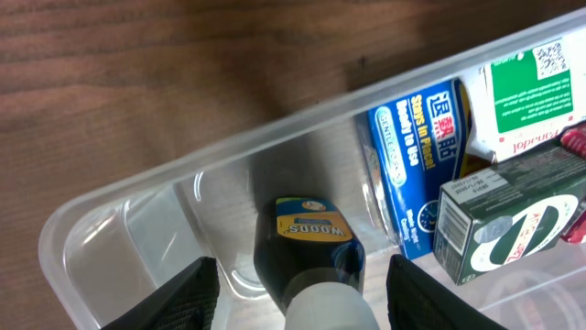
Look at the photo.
Q1. Teleop check — nudging the hand 6 inches forward, would it still be short of the blue box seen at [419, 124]? Answer yes or no.
A1. no

Q2. In the wrist view, how should the gripper be shifted to sit in line with the blue box? Tell me briefly.
A2. Slide 2.7 inches to the right and 0.9 inches up.

